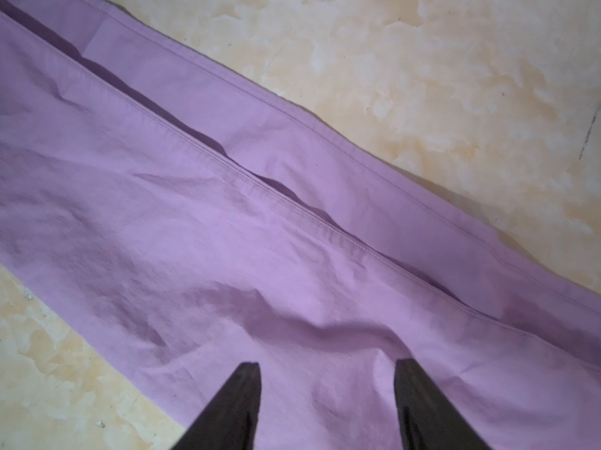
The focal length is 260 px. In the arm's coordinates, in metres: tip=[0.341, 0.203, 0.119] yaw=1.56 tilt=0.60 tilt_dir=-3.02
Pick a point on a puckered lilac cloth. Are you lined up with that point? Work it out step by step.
Puckered lilac cloth: at (218, 239)
Where the gripper would land if it went straight down: (336, 325)
Offset right in the picture ~ -0.095 m
Offset up in the picture ~ 0.060 m
Picture right, in the arm's axes = (cos(yaw), sin(yaw)) = (cos(1.56), sin(1.56)) = (0.011, 1.000)
Picture up, in the arm's axes = (-sin(yaw), cos(yaw)) = (-1.000, 0.011)
Move = offset right * picture right + offset up * picture up = -0.095 * (0.011, 1.000) + 0.060 * (-1.000, 0.011) = (-0.061, -0.094) m
Target = tip + move = (0.341, 0.203) + (-0.061, -0.094) = (0.280, 0.109) m
Length of the move = sqrt((-0.061)**2 + (-0.094)**2) = 0.112 m
Lined up (within 0.02 m)? 0.112 >= 0.02, so no
